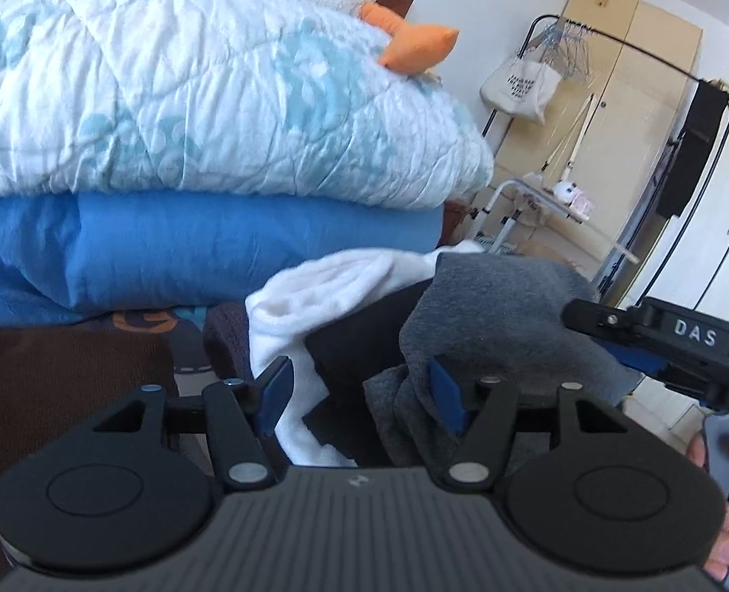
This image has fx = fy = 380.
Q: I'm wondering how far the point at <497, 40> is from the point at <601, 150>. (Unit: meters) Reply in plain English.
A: Between the point at <601, 150> and the point at <497, 40>, the distance is 0.736 m.
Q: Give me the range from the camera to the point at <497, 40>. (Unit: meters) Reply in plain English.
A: From the viewpoint of this photo, the point at <497, 40> is 1.282 m away.
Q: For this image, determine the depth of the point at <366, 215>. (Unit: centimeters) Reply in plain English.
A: The point at <366, 215> is at a depth of 40.2 cm.
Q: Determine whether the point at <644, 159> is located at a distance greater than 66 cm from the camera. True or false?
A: true
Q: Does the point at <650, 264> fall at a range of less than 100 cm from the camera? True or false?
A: false
